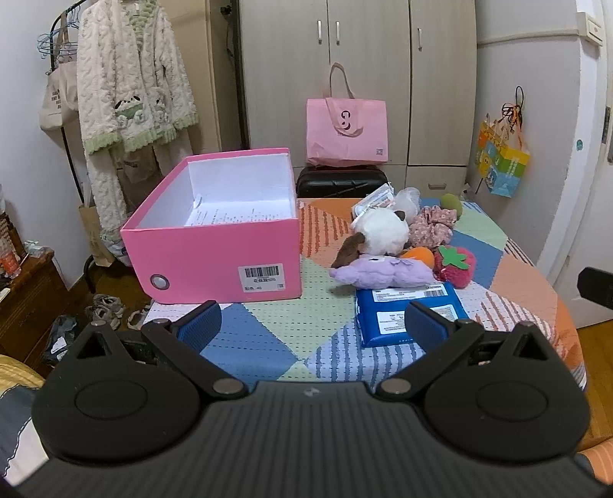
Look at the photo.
which one closer to camera, point [341, 123] or the open pink box at [215, 245]?
Of point [341, 123] and the open pink box at [215, 245], the shallower in depth is the open pink box at [215, 245].

how far away is point [437, 245] from the camera in this shot
The distance from the camera to point [437, 245] is 390 mm.

How far is point [484, 248] from where the picture was taken?
In this image, the depth of point [484, 248] is roughly 416 mm.

What's the depth of point [439, 148] in this frame?
Measured from the camera, point [439, 148] is 1208 mm away.

Order point [531, 296] and point [322, 105] by distance to the camera: which is closest?
Weighing point [531, 296] against point [322, 105] for camera distance, the nearer is point [531, 296].

Give me the depth of point [420, 20].
Point [420, 20] has a depth from the camera of 892 mm.

Between point [484, 248] and the open pink box at [215, 245], how far is it?
The distance from the open pink box at [215, 245] to point [484, 248] is 412 mm.

